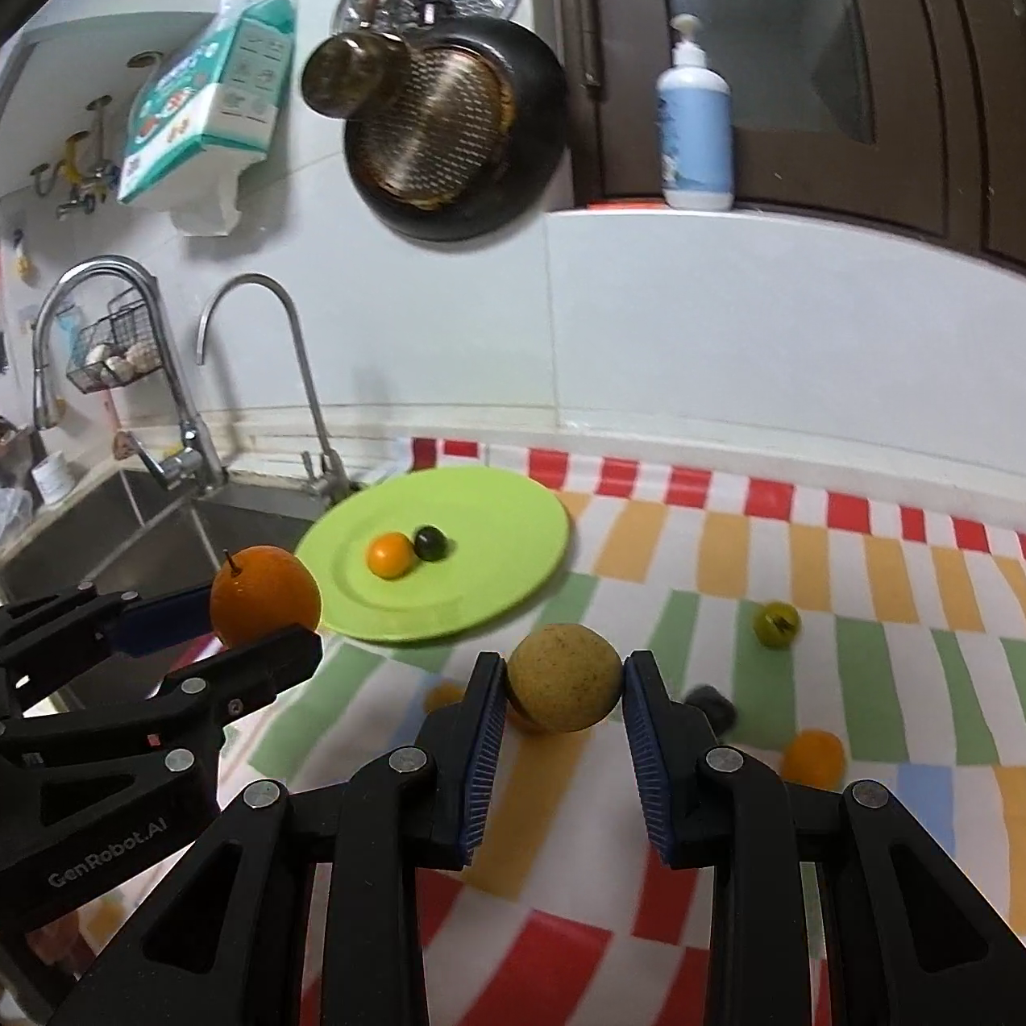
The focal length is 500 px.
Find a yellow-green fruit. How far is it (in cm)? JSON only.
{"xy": [563, 675], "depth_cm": 10.4}
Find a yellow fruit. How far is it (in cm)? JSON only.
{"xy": [814, 754], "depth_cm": 19.5}
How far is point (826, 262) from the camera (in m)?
0.311
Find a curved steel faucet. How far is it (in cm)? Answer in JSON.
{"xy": [330, 482], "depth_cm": 46.5}
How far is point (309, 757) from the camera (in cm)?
23.1
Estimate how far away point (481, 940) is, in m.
0.155
